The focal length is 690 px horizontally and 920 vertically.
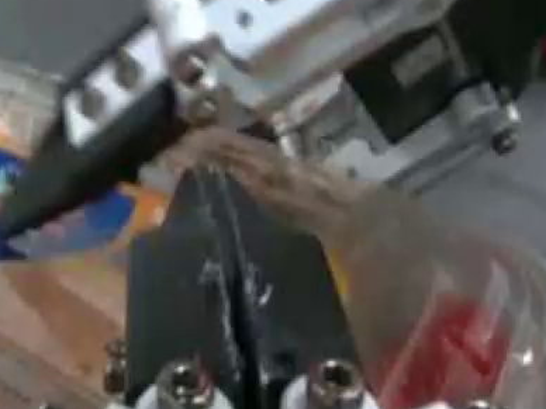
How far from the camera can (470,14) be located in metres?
0.16

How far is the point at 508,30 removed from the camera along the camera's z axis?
16.1 cm

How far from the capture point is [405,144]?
0.18 metres

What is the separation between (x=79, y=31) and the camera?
360 mm

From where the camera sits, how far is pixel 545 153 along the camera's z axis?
11.25 inches

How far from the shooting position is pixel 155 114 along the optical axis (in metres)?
0.14

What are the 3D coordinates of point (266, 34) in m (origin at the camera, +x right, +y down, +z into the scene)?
(-0.002, -0.023, 0.126)

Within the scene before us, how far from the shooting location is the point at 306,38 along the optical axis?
0.13m

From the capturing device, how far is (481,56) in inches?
6.64

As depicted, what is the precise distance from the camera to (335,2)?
0.406 ft

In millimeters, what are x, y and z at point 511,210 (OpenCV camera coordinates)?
(81, 2, 257)
